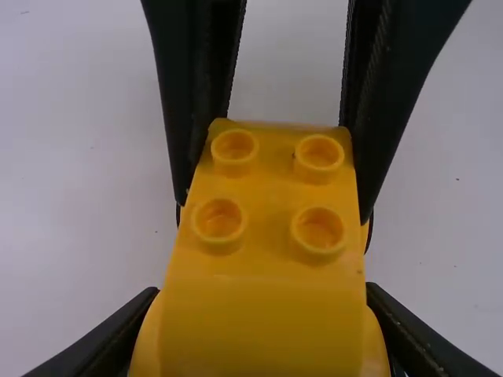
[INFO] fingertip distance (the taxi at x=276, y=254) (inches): 2
